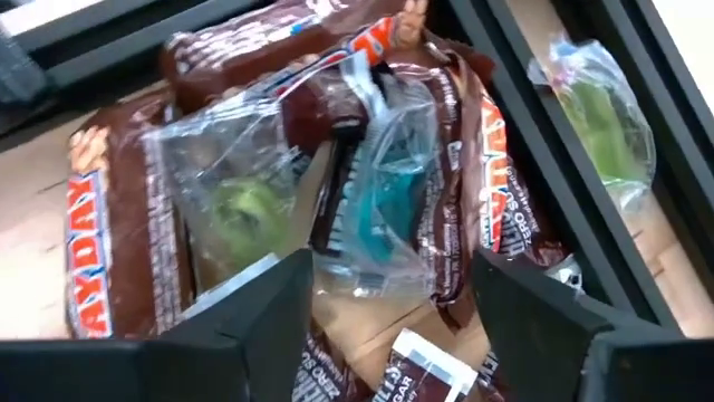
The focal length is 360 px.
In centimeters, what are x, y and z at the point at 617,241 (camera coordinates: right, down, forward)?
(9.3, 1.5, 13.1)

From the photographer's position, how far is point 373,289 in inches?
4.82

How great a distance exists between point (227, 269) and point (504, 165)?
0.095 meters

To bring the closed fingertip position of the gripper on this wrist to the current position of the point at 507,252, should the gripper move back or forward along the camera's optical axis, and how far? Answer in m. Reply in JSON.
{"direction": "forward", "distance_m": 0.020}

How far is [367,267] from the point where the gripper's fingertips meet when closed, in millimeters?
17

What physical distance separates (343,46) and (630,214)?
0.441ft

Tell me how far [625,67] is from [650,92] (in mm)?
13

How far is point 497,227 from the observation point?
11.9cm

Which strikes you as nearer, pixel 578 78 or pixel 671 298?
pixel 578 78

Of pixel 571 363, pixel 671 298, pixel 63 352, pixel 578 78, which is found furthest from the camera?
pixel 671 298

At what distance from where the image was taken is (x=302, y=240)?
13.3cm

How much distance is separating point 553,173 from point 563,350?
0.080 metres

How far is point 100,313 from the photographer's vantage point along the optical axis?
10.2 cm

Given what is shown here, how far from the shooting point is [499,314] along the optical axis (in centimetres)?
8.8

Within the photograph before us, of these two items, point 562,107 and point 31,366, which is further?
point 562,107

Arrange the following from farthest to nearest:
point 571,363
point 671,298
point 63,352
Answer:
point 671,298 > point 571,363 > point 63,352

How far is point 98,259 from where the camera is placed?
4.05 inches

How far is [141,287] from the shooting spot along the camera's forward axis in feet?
0.342

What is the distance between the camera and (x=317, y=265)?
0.422 ft

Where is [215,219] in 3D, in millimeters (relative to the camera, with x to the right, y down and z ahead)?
(-45, 6, 110)

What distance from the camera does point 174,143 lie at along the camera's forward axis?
0.107m

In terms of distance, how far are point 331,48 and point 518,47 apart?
0.067 metres

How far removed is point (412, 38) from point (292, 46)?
0.040 meters

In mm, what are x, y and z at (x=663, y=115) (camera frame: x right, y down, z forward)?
(115, -33, 137)

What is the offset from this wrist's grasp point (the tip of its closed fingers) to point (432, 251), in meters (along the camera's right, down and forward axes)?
(0.011, -0.002, 0.007)

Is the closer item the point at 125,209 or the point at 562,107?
the point at 125,209

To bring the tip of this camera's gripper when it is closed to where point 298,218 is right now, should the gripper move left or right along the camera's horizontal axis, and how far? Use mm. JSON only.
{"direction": "left", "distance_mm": 35}
